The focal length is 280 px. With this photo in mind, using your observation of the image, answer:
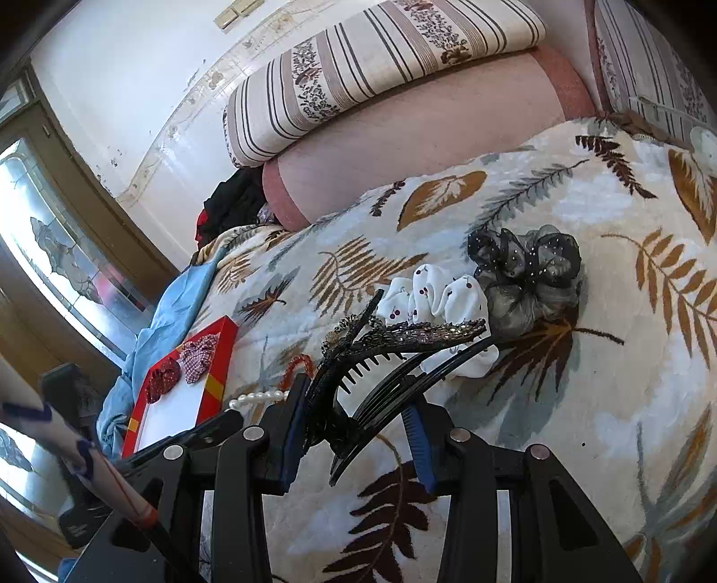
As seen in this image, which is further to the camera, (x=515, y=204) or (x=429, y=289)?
(x=515, y=204)

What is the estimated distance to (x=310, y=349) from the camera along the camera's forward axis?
291 mm

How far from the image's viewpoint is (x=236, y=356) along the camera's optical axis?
0.36 meters

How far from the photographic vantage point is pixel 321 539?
0.14 m

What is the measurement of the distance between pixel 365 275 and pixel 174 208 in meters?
1.18

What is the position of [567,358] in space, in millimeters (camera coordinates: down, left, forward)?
(33, -143, 141)

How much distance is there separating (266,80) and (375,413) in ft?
2.32

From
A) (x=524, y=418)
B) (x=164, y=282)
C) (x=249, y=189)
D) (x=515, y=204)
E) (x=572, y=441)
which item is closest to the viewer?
(x=572, y=441)

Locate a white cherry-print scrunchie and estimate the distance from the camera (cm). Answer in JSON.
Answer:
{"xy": [432, 293], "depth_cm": 17.3}

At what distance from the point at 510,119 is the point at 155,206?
4.697 feet

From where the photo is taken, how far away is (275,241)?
0.62 meters

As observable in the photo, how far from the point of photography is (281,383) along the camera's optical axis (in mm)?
277

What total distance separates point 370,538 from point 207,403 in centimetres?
24.2

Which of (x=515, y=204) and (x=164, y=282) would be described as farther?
(x=164, y=282)

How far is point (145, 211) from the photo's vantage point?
1.04m

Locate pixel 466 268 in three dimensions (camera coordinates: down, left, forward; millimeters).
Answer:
(-39, -106, 244)

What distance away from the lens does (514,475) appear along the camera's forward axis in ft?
0.20

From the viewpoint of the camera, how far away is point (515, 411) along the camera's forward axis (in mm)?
143

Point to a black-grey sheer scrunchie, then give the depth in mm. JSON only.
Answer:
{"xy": [528, 269], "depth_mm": 158}
